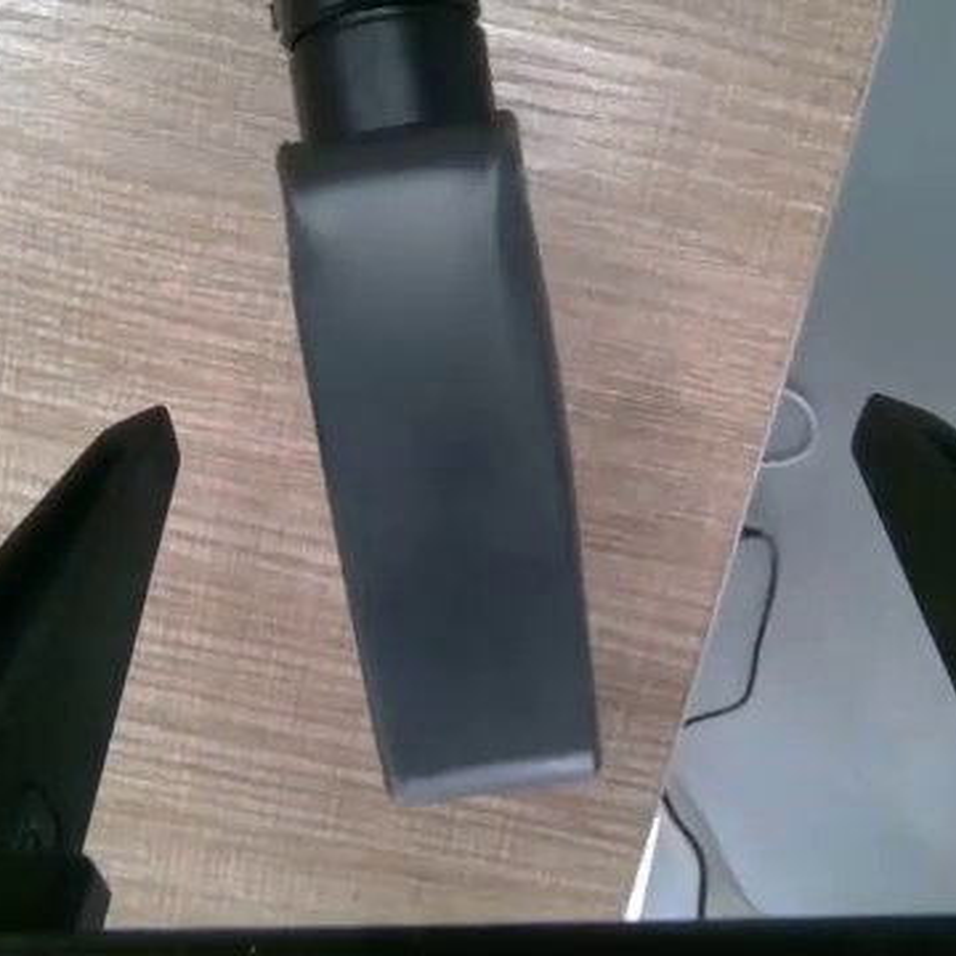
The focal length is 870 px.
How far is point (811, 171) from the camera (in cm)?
17.7
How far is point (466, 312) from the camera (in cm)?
11.9
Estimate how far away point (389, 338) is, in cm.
12.0
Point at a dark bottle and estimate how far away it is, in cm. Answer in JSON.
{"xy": [444, 479], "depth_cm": 12.4}
